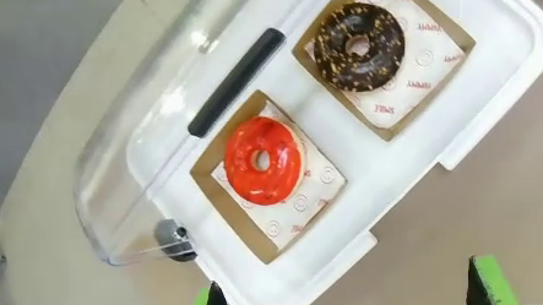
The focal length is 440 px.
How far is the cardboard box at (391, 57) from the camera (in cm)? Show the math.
Physical size ≈ 14.9 cm
Edges: (327, 3), (437, 96)
Size in pixels = √((437 − 327)² + (96 − 3)²) = 144 px
Distance from the camera = focal length × physical size ÷ size in pixels = 440 × 14.9 ÷ 144 = 45.5 cm
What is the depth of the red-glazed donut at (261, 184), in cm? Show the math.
Physical size ≈ 9.1 cm
Edges: (245, 199), (283, 123)
Size in pixels = √((283 − 245)² + (199 − 123)²) = 85 px
Distance from the camera = focal length × physical size ÷ size in pixels = 440 × 9.1 ÷ 85 = 47.1 cm
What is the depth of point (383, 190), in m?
0.448
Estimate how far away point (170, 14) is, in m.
1.644
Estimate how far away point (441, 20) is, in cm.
41.5
